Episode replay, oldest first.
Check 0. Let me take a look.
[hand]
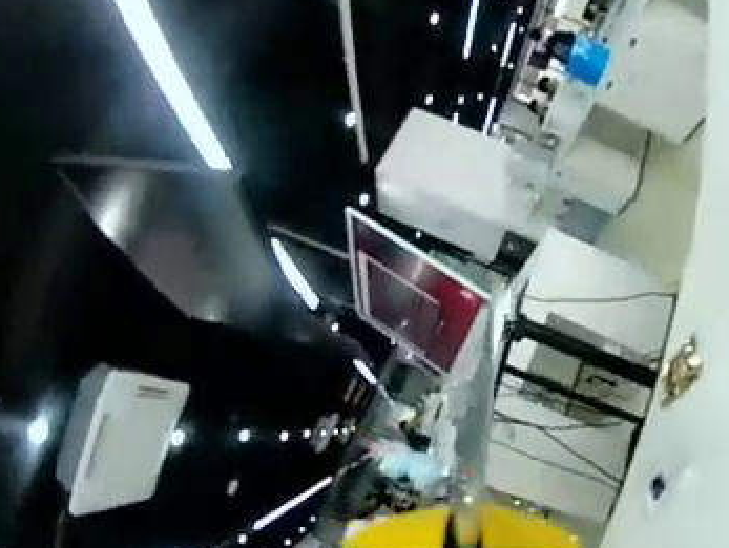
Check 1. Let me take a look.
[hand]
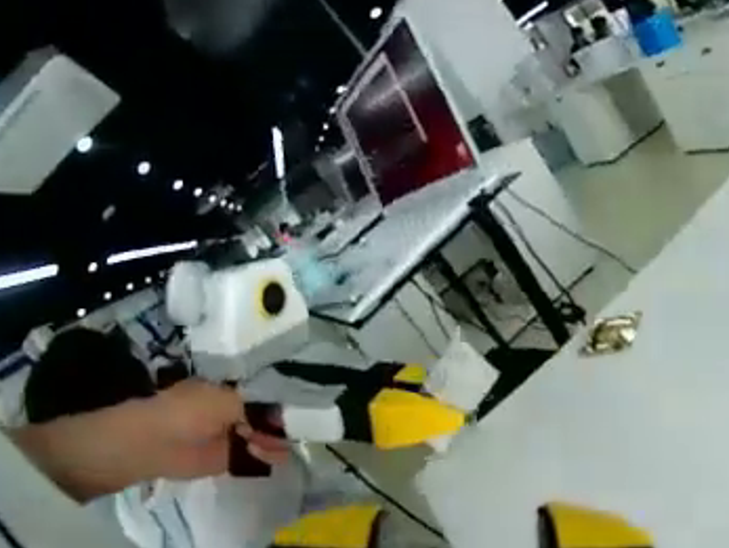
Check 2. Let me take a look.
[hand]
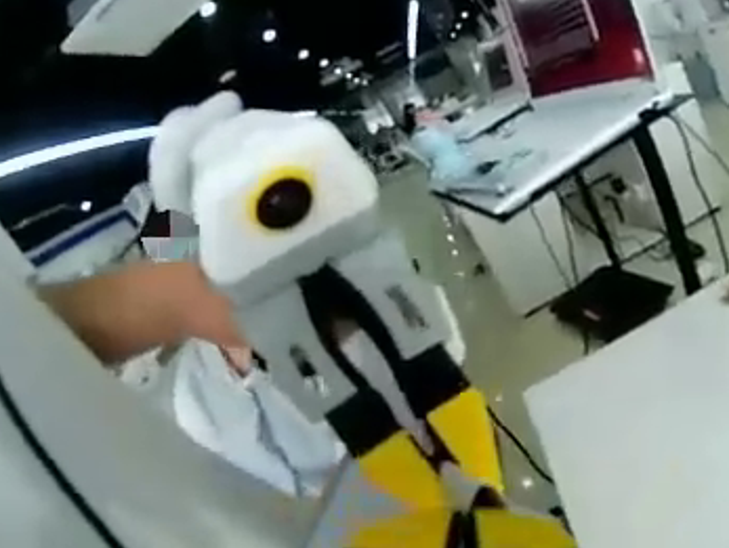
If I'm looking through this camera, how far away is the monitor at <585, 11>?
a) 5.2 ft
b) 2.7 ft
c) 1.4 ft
c)
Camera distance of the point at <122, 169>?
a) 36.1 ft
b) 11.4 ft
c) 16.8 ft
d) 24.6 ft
c)
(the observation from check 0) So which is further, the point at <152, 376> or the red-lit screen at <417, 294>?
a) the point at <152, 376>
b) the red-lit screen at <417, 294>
a)
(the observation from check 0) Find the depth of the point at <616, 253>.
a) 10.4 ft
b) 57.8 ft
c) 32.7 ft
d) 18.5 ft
a)
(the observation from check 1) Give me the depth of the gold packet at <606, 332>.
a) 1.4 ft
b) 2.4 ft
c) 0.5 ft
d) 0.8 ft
a)
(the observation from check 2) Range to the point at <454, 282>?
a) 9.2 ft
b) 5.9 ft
a)
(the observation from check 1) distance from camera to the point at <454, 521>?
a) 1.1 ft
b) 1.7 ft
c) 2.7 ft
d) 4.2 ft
a)
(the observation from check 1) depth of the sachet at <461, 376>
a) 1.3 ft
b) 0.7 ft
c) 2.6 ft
b)
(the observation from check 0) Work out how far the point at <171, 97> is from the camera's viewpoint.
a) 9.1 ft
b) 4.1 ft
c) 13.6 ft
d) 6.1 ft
d)
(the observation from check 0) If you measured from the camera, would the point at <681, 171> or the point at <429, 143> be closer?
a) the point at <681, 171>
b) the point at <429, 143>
a)
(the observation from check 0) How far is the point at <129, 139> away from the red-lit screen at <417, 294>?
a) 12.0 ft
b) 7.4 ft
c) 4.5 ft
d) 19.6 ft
b)
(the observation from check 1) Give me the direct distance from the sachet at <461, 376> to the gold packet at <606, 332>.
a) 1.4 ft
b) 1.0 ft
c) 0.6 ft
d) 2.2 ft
b)
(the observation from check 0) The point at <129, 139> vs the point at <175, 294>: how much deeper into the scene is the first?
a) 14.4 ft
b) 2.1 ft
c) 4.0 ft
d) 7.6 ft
c)
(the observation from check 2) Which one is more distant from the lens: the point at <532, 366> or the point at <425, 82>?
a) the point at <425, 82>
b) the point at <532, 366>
a)
